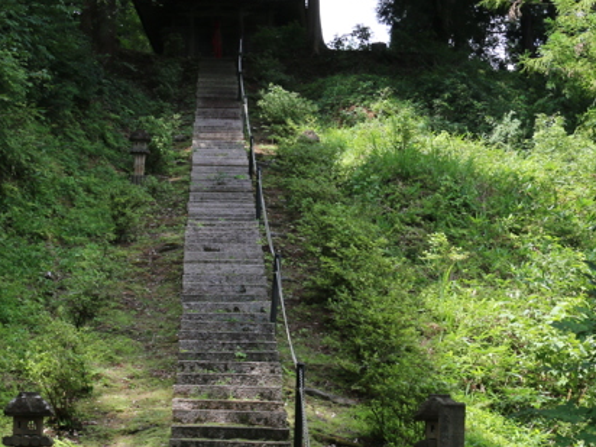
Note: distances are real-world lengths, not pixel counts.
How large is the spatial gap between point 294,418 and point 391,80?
17.8 metres

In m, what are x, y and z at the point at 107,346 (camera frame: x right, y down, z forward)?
(-2.52, 1.63, 13.70)

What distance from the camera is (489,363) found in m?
13.8

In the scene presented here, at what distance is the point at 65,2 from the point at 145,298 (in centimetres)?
877

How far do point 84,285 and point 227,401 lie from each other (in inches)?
193

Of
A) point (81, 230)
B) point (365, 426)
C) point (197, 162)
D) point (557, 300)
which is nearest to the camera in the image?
point (365, 426)

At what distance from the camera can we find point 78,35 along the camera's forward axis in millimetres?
23022

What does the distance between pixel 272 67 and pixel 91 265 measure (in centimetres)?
1452

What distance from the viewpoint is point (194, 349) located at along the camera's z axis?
13.0 metres

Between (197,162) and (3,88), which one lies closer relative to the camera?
(3,88)

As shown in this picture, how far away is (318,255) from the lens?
16.9 m

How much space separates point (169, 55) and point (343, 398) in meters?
19.3

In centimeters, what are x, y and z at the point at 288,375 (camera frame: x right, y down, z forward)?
(-12, 187, 1287)

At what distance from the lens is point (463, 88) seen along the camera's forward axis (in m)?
26.7

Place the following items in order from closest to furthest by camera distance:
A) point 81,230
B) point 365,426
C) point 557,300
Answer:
point 365,426 → point 557,300 → point 81,230

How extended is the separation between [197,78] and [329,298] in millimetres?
14567

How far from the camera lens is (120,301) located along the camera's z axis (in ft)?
50.4

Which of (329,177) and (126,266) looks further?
(329,177)

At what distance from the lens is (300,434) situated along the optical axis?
10.8 m

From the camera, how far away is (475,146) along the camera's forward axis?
73.4 ft

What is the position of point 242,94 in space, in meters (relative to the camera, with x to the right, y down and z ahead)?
(-1.42, -3.23, 26.25)

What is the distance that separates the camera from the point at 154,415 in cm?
1195
